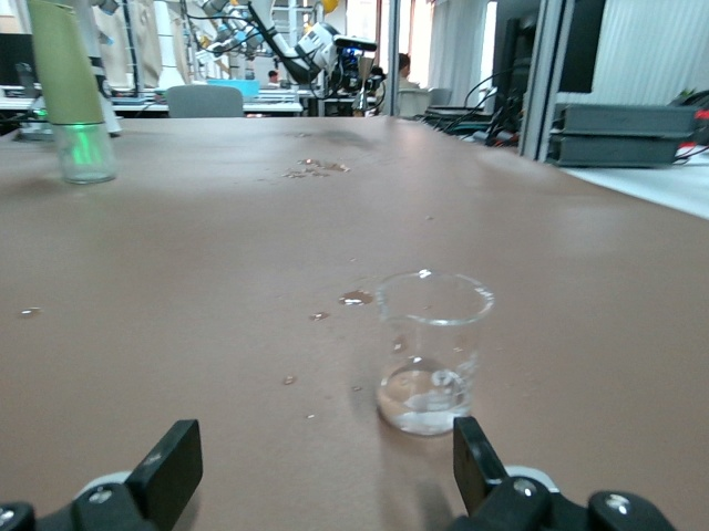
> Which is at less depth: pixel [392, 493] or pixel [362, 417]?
Pixel [392, 493]
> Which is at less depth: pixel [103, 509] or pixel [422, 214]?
Pixel [103, 509]
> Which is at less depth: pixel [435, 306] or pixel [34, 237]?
Pixel [435, 306]
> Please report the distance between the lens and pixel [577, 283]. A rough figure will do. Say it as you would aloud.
Thirty-four centimetres
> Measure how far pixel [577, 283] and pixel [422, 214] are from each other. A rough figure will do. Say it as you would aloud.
Twenty-one centimetres
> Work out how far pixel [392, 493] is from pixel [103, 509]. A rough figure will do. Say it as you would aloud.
Eleven centimetres
